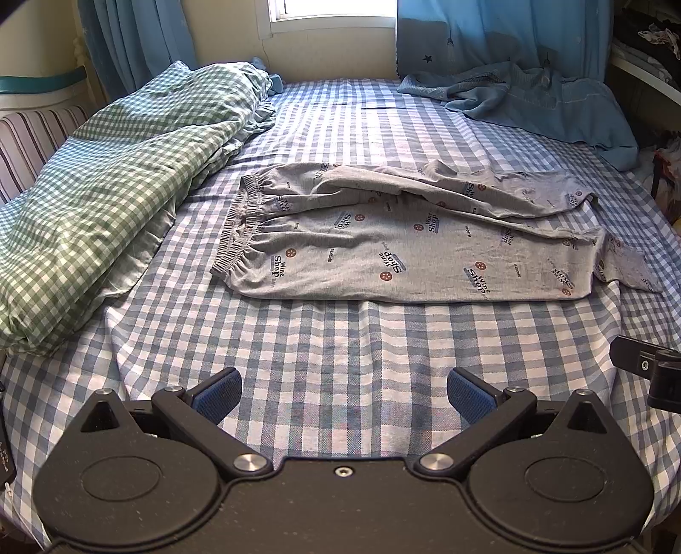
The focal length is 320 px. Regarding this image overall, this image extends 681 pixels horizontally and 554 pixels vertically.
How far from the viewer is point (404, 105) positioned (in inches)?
34.59

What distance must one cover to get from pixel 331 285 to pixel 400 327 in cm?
10.6

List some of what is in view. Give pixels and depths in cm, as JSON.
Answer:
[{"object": "blue cloth", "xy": [532, 98], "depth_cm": 86.3}, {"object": "checked sheet", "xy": [341, 341], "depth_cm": 38.1}, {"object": "green checked duvet", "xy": [97, 205], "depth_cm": 42.8}]

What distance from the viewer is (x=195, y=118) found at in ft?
2.00

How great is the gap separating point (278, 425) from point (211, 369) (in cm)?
11.2

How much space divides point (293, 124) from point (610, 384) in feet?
3.00

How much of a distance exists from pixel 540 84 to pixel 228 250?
1.32 metres

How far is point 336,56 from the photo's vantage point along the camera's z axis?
1.00m

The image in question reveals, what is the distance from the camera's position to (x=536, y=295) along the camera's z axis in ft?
1.33

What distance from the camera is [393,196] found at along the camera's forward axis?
0.54 metres

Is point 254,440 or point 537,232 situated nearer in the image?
point 254,440

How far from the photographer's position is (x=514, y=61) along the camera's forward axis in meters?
0.93

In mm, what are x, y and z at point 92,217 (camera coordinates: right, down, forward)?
(-429, -129, 407)

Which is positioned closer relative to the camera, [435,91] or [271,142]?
[271,142]

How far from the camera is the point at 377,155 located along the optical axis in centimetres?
65.6

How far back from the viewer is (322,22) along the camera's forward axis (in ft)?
2.92

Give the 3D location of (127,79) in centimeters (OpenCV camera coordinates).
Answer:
(-87.1, -86.1, 82.9)

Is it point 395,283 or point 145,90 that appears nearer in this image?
point 395,283
